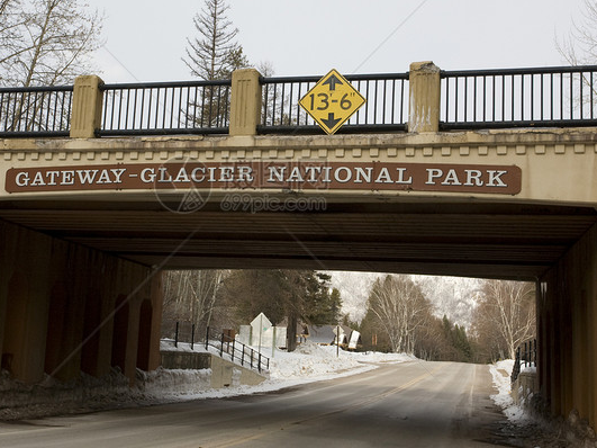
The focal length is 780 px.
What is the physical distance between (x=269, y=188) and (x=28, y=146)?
5.23 meters

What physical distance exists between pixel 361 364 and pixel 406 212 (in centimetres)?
4912

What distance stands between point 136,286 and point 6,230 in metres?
8.63

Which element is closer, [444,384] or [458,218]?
[458,218]

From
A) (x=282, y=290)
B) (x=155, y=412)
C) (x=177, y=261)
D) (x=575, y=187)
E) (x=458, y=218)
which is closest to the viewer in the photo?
(x=575, y=187)

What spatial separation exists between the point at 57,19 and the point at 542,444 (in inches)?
940

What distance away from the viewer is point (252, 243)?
2203 centimetres

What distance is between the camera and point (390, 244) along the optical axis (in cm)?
2071

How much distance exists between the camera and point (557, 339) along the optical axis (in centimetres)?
2005

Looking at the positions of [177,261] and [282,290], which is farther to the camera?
[282,290]

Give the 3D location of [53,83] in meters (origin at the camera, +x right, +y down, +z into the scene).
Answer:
(-10.12, -5.78, 31.25)

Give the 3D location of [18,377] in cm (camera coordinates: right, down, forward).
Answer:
(-699, 384, 1916)

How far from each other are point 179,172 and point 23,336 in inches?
297

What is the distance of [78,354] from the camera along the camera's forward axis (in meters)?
22.1

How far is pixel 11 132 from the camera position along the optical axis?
16.2 meters

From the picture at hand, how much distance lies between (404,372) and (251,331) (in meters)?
13.5

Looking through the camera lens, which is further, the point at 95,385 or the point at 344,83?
the point at 95,385

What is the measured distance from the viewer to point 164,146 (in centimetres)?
1490

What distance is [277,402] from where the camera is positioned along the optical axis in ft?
88.4

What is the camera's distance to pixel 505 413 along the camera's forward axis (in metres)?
26.4

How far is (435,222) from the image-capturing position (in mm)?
16744

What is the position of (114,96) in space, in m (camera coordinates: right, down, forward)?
(-3.90, -2.70, 16.11)

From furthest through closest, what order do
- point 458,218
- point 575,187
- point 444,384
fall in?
point 444,384 > point 458,218 > point 575,187
